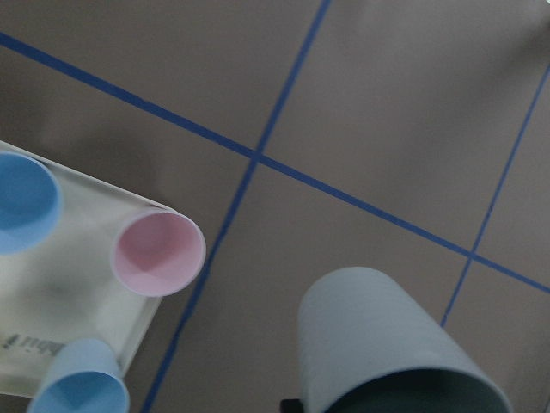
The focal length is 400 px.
Along the viewing direction, how far away is pixel 449,157?
1: 566 mm 2: 1646 mm 3: 332 mm 4: 966 mm

1

Hey, which is nearer the camera, pixel 35,34 or pixel 445,41?
1: pixel 35,34 2: pixel 445,41

1

What's the spatial distance between pixel 449,157 and pixel 35,34?
1: 2107 mm 2: 1040 mm 3: 253 mm 4: 513 mm

4

the depth at pixel 226,370?
1: 942 mm 2: 235 mm 3: 470 mm

3

Distance of pixel 226,370 relative to pixel 379,50?
1: 430 mm 2: 884 mm

1

Which is closer: pixel 343,245, pixel 323,323?
1: pixel 343,245 2: pixel 323,323

2

